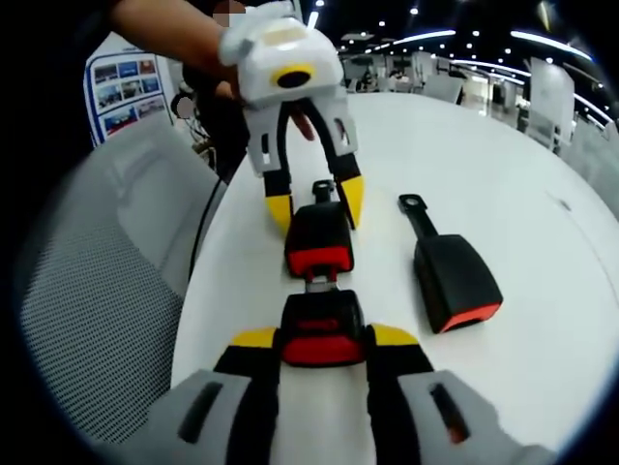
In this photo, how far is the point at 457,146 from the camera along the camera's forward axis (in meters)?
0.33

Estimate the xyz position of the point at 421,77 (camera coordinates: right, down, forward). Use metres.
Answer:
(2.608, -3.965, 3.366)

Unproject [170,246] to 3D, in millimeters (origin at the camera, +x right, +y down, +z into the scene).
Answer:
(-171, 11, 198)

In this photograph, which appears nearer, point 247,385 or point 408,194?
point 247,385

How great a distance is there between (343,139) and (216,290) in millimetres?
176

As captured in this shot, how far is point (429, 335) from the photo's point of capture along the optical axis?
11.1 cm

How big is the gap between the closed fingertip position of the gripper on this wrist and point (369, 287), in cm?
5.0

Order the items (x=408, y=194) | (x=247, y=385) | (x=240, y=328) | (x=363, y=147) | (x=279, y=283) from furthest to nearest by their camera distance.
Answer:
(x=363, y=147), (x=408, y=194), (x=279, y=283), (x=240, y=328), (x=247, y=385)

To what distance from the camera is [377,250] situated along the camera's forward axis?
173mm

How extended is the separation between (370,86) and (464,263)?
5.51 metres

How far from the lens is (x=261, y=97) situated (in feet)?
0.37

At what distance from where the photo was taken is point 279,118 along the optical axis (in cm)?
15.0

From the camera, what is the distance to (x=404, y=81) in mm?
3601

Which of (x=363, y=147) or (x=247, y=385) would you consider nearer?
(x=247, y=385)

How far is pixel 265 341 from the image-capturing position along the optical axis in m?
0.09

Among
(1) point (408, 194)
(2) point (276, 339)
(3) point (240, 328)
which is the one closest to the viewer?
(2) point (276, 339)

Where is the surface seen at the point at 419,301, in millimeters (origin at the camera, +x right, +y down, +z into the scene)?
(76, 47, 131)

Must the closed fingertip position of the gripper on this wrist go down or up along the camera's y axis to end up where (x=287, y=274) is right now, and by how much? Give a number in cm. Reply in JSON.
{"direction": "up", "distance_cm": 3.1}

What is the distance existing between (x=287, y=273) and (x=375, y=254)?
3.02 inches

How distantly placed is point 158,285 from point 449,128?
72.1 cm

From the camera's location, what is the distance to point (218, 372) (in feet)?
0.20

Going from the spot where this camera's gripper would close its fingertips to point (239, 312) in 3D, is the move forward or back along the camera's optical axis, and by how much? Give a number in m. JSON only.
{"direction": "forward", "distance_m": 0.022}

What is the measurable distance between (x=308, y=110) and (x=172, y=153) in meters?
0.22

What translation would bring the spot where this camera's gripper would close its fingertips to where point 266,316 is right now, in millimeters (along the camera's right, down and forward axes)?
(-41, -3, 17)

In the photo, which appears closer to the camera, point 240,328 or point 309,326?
point 309,326

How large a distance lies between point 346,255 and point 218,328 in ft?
0.38

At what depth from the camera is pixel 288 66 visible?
9.1cm
